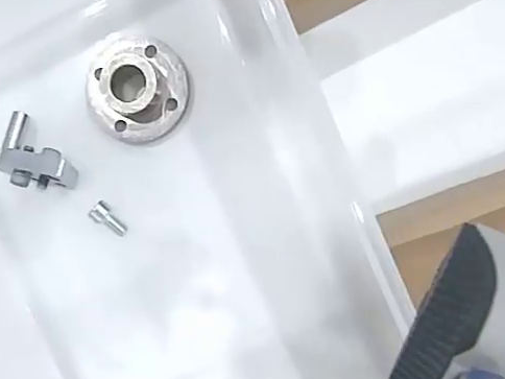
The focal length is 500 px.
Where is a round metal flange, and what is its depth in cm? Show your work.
Location: (135, 77)
Edges: (138, 37), (138, 142)
Size in the image = 142 - 37 = 105 px
Real size ≈ 5.8 cm
Depth = focal length · real size / size in the image = 500 · 5.8 / 105 = 27.6 cm
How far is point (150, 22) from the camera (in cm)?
27.5
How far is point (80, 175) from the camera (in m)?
0.29
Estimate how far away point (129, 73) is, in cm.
26.5
